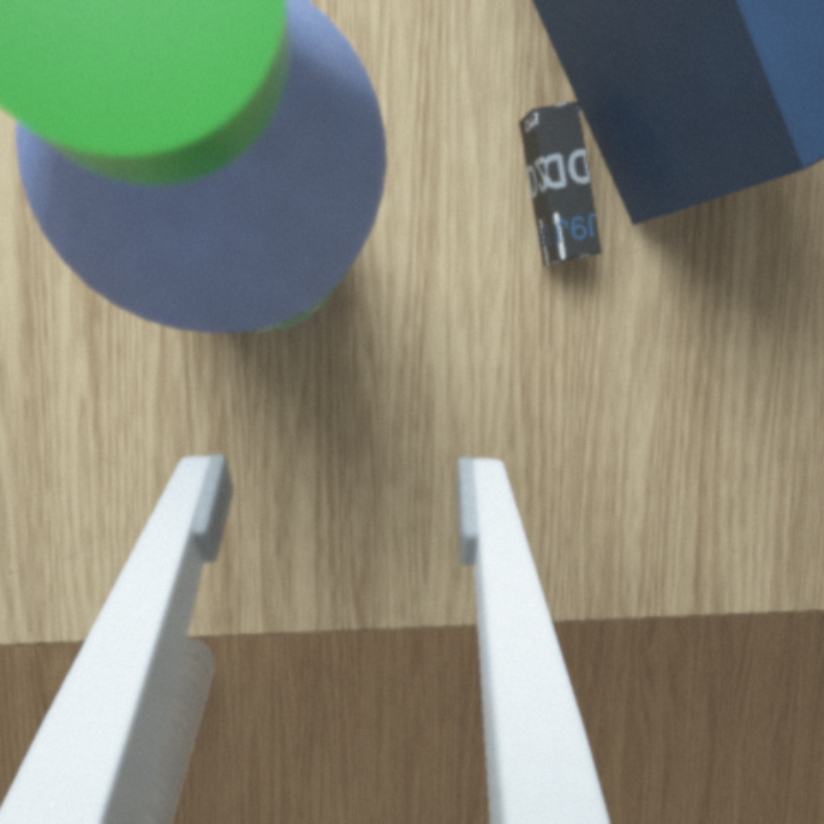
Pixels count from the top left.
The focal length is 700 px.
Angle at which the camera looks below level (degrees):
79°
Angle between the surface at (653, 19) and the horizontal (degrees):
90°
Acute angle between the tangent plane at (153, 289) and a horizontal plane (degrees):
66°
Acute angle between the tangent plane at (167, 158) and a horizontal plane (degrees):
89°
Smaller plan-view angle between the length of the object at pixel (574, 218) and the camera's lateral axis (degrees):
79°
